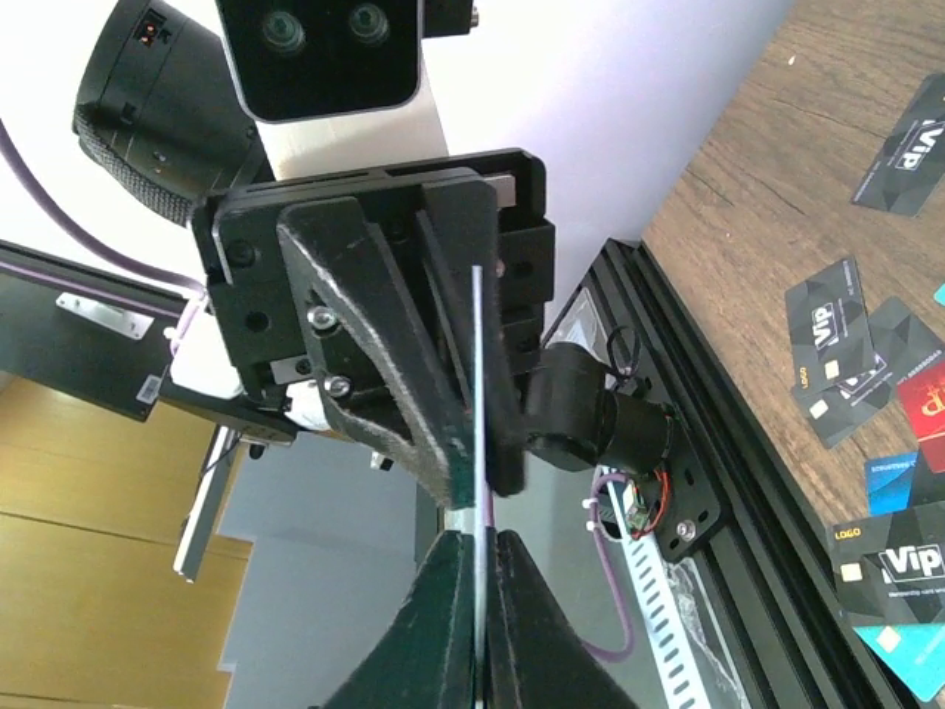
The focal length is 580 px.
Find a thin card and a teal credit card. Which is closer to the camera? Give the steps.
Thin card: at (907, 346), depth ~ 32.1 cm
Teal credit card: at (910, 650), depth ~ 27.6 cm
Comparison: 27.6 < 32.1
Closer: teal credit card
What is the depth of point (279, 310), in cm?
16.0
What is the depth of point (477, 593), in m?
0.072
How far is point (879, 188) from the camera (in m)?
0.368
